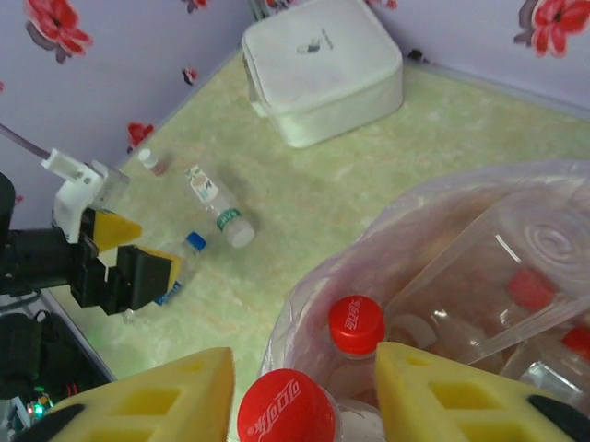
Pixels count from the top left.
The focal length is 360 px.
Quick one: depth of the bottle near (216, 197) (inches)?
21.3
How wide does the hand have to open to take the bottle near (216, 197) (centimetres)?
4.2
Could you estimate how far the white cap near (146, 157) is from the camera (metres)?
0.630
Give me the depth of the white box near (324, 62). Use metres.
0.573
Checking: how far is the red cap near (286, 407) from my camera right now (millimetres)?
115
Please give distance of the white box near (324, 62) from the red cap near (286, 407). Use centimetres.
55.8
